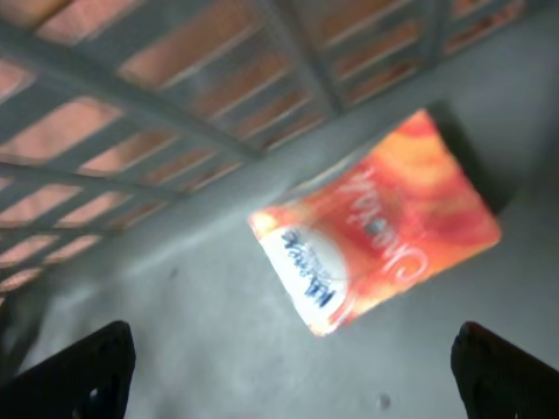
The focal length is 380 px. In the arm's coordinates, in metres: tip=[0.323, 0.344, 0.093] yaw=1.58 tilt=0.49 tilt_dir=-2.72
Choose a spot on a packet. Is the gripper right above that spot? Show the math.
Packet: pixel (360, 239)
Going straight down, the gripper lands at: (312, 302)
Offset right in the picture ≈ 0.016 m
Offset up in the picture ≈ 0.023 m
Picture right, in the arm's axes = (cos(yaw), sin(yaw)) = (cos(1.58), sin(1.58)) = (-0.009, 1.000)
Picture up, in the arm's axes = (-sin(yaw), cos(yaw)) = (-1.000, -0.009)
Move = offset right × picture right + offset up × picture up = 0.016 × (-0.009, 1.000) + 0.023 × (-1.000, -0.009) = (-0.023, 0.016) m
Target = tip + move = (0.323, 0.344) + (-0.023, 0.016) = (0.300, 0.360) m
Length of the move = √((-0.023)² + 0.016²) = 0.028 m
Lined up (within 0.02 m)? 0.028 ≥ 0.02, so no
